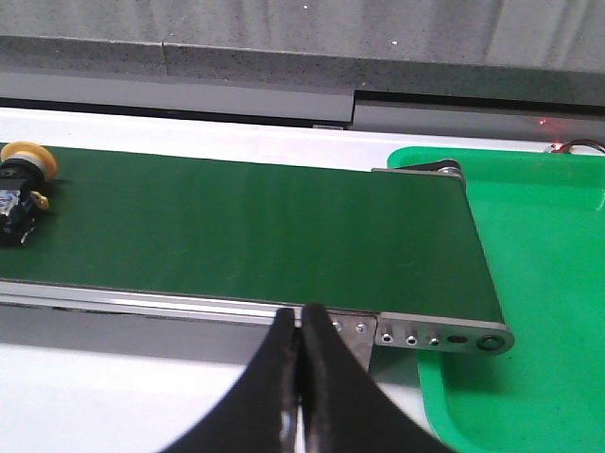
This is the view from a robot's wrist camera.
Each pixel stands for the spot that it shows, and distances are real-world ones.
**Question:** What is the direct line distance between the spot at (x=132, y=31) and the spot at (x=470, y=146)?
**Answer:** 16.6 inches

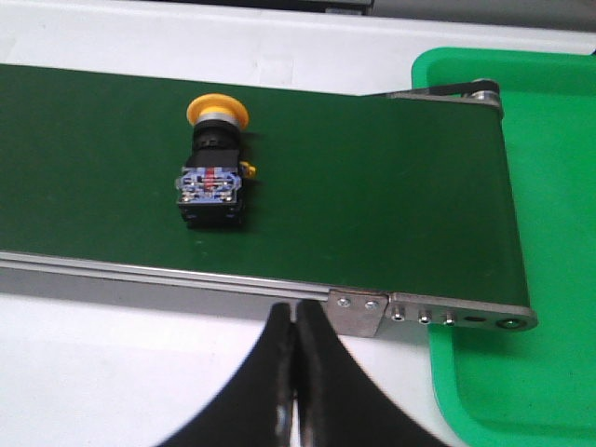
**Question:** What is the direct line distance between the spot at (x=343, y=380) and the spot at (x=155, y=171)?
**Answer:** 9.6 inches

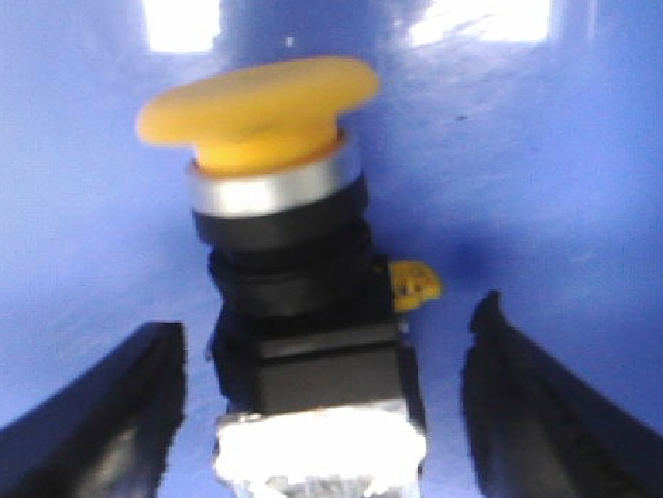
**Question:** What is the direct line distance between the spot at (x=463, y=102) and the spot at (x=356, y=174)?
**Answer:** 1.4 inches

